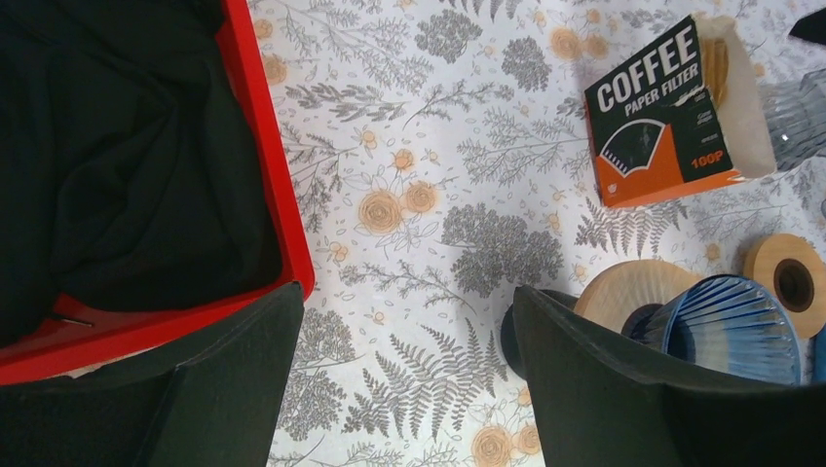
need to line the fingers up with the orange filter box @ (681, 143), which way, left or right? Return JSON.
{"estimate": "right"}
Determine if the end effector, advanced 29 cm along its pointing direction, would still be short of the orange filter box. Return JSON.
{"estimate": false}
